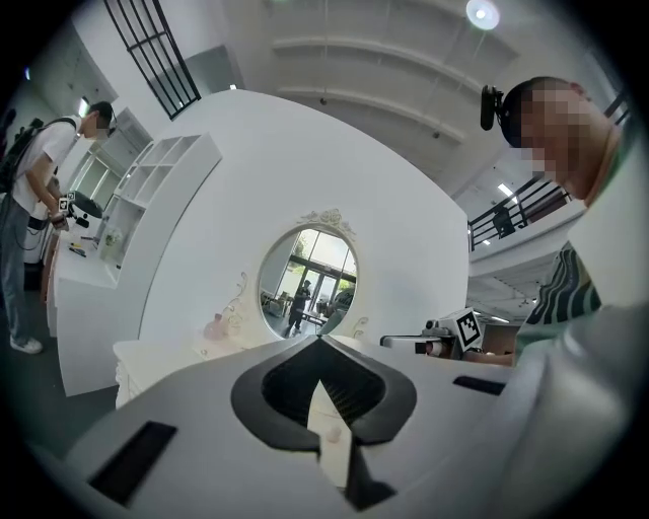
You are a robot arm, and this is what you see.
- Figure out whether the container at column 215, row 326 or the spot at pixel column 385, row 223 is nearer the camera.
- The container at column 215, row 326
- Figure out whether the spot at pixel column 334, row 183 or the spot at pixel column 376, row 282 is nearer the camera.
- The spot at pixel column 376, row 282
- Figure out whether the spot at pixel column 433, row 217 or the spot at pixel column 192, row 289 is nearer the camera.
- The spot at pixel column 192, row 289
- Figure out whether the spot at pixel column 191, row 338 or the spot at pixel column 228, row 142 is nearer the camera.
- The spot at pixel column 191, row 338
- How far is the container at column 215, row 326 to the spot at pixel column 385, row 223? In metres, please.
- Approx. 0.962m
